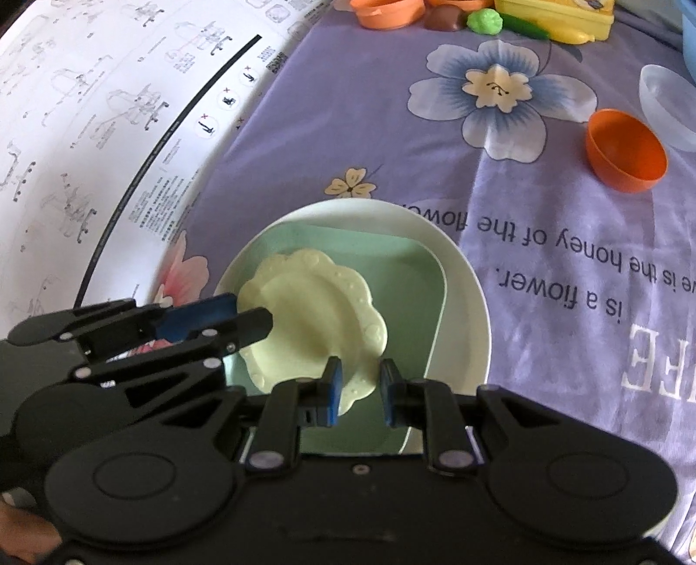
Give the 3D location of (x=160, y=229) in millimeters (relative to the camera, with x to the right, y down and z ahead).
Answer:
(-225, -65, 310)

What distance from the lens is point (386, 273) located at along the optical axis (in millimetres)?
191

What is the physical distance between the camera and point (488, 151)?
8.19 inches

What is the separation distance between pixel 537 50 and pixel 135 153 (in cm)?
45.4

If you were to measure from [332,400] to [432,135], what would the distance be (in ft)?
0.691

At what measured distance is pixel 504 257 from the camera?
0.182m

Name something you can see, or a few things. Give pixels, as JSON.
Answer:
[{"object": "instruction sheet", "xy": [108, 108]}]

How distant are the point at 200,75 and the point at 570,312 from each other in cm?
45.8

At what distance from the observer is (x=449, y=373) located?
15.5cm

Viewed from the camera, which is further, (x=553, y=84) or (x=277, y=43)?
(x=277, y=43)

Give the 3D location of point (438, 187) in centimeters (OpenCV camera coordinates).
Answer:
(5.5, -6.9, 21.2)

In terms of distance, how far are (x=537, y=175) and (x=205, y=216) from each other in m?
0.290

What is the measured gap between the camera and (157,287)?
0.312m

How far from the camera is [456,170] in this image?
0.692 ft

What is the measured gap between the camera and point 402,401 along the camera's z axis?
0.097 meters

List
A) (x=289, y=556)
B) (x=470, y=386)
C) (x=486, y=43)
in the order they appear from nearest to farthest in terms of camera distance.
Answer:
(x=289, y=556), (x=470, y=386), (x=486, y=43)

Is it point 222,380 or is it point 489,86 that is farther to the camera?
point 489,86

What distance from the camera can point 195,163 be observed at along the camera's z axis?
12.77 inches
